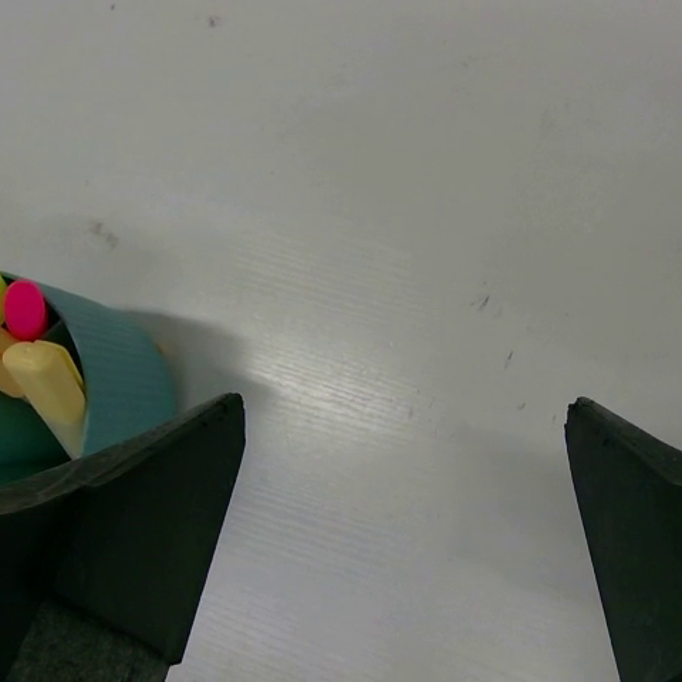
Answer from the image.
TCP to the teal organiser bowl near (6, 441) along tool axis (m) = 0.05
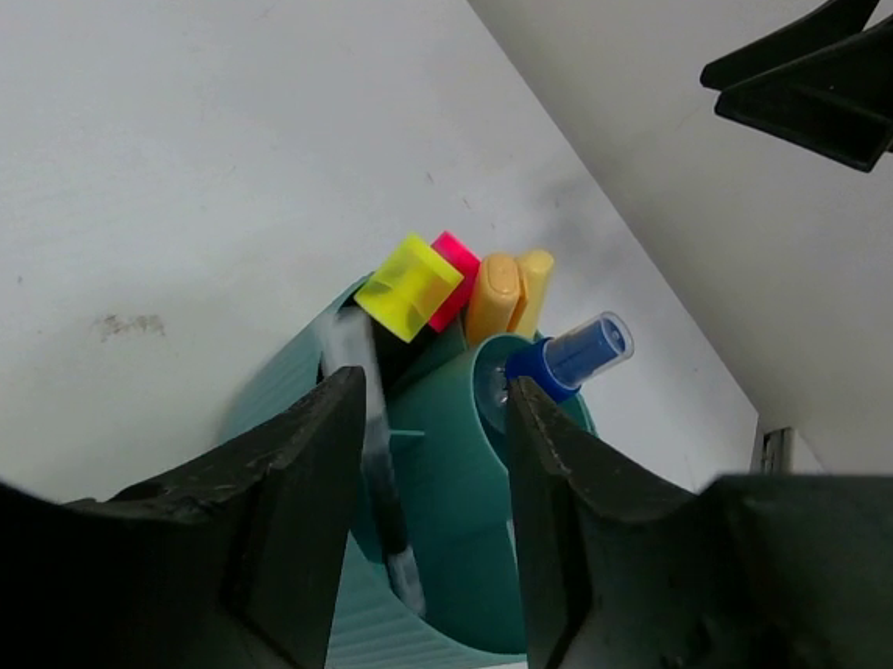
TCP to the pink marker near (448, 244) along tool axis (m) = 0.10
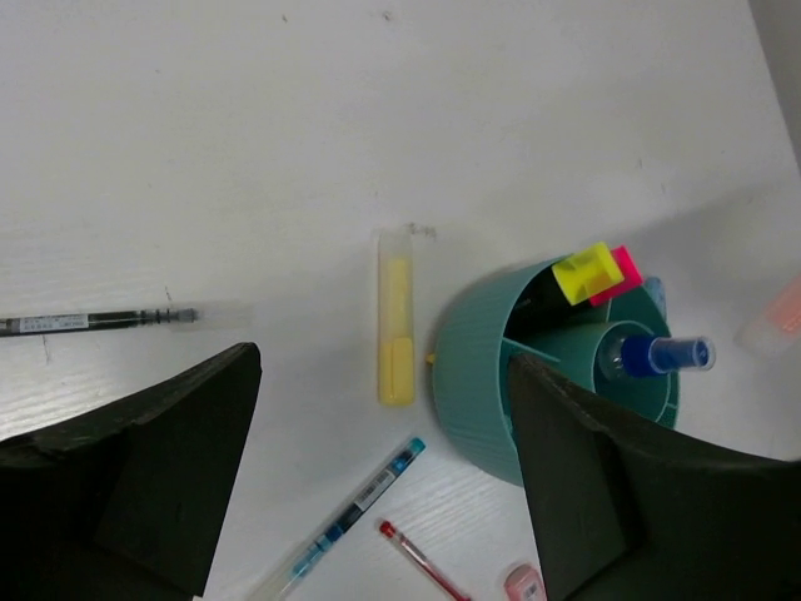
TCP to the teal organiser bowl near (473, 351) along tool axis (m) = 0.08
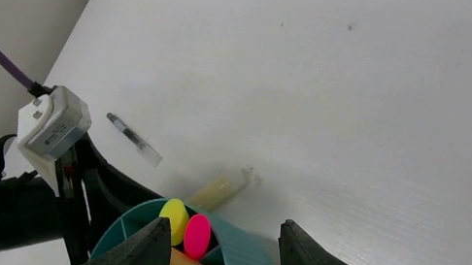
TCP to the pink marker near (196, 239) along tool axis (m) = 0.04
